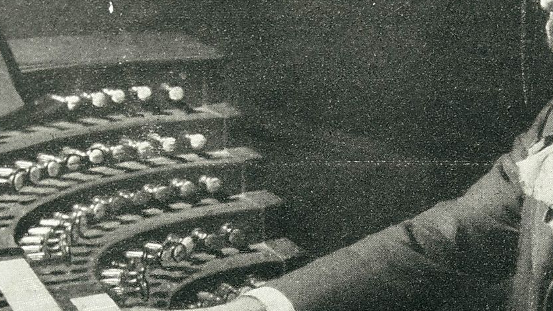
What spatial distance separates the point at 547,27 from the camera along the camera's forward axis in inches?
64.0

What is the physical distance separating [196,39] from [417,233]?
0.59 metres

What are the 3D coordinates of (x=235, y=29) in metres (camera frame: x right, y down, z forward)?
(-0.09, -0.27, 2.20)

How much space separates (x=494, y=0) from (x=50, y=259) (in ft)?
3.38

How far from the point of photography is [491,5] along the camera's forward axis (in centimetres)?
181

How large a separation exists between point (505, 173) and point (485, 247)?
0.44 feet

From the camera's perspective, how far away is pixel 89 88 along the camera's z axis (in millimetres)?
2649

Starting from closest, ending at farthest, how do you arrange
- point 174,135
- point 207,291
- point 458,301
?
1. point 458,301
2. point 207,291
3. point 174,135

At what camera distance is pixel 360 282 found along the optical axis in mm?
1864

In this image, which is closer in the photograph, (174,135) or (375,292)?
(375,292)

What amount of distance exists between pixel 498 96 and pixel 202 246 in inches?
28.8

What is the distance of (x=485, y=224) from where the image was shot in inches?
68.9

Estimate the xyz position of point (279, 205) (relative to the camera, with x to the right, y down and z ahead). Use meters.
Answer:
(0.01, 0.10, 2.10)

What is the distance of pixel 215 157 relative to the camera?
2.32 metres

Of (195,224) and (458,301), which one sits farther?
(195,224)

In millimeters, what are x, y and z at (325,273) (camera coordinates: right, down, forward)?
(90, 219, 1878)

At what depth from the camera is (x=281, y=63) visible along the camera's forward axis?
6.83 ft

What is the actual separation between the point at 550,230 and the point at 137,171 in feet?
3.67

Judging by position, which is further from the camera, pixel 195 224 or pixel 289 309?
pixel 195 224

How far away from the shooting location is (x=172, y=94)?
2.54 meters

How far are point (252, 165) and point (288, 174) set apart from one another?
4.5 inches

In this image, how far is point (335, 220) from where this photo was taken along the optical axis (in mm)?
1910

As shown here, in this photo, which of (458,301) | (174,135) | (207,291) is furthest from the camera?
(174,135)
